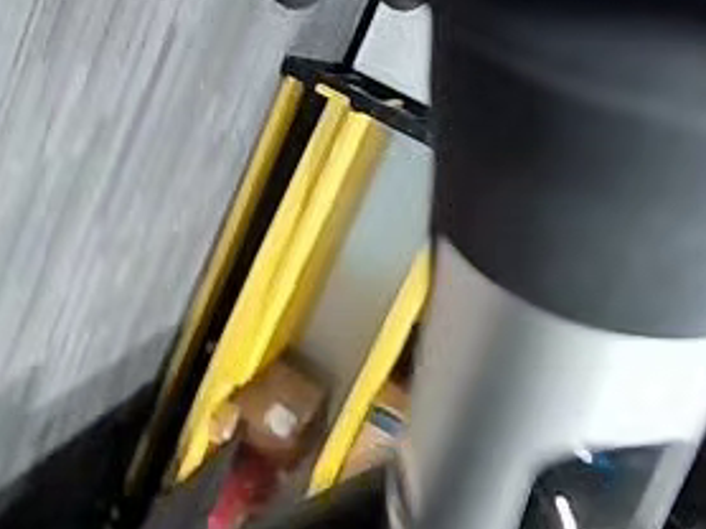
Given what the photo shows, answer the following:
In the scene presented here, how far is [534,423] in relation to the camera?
8.6 cm

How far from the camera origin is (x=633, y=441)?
0.282 ft

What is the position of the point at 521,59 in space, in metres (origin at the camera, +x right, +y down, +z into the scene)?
(0.015, -0.018, 0.063)

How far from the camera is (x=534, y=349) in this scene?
0.259 feet

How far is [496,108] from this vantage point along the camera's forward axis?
0.066 meters

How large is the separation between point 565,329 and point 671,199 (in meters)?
0.018

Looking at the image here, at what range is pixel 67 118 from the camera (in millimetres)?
1144

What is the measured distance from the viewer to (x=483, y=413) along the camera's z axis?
0.089 meters

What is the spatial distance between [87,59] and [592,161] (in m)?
1.162

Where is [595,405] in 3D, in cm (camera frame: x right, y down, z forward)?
(2.6, 1.5, 8.1)

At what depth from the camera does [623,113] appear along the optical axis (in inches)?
2.41

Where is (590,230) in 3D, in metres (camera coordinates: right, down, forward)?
(0.021, -0.003, 0.067)

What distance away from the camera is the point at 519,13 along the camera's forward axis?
6.3cm

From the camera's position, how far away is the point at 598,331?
73 millimetres

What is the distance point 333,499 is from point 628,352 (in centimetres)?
8.8
